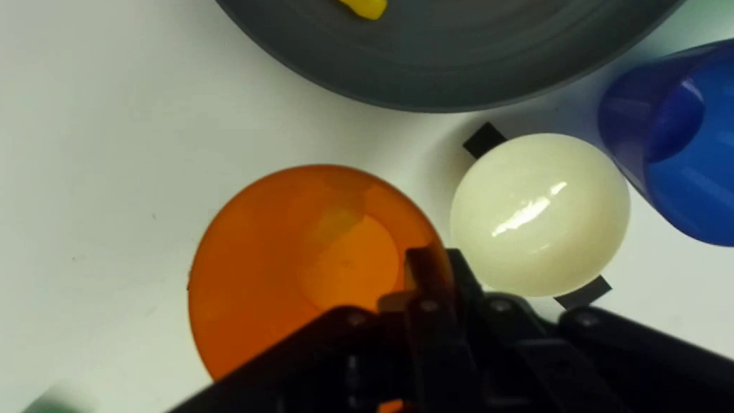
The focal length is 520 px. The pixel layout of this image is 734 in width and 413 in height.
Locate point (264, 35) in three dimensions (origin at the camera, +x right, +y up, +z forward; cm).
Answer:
(-4.7, 7.8, 23.7)

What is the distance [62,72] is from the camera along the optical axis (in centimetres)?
27.0

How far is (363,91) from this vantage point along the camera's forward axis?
24.5cm

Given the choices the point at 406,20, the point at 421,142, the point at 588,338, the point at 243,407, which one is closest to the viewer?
the point at 243,407

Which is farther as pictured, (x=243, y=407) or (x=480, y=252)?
(x=480, y=252)

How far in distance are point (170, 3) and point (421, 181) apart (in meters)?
0.159

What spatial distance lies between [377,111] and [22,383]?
29.4cm

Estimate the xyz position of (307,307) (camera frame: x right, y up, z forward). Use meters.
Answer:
(-0.021, -0.036, 0.181)

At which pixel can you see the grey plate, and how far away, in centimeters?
[446, 79], 25.4 centimeters

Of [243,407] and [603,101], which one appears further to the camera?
[603,101]

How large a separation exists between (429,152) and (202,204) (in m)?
0.130

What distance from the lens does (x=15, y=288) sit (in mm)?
310

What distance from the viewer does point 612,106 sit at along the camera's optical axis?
0.257m

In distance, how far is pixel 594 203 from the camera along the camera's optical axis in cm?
26.3

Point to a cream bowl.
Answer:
(539,214)

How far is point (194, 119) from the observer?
277mm

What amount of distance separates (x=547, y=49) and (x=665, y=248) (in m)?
0.138

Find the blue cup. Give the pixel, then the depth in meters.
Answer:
[731, 143], 0.263 meters

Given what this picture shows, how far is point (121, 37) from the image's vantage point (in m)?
0.264

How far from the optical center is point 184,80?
27.0 cm
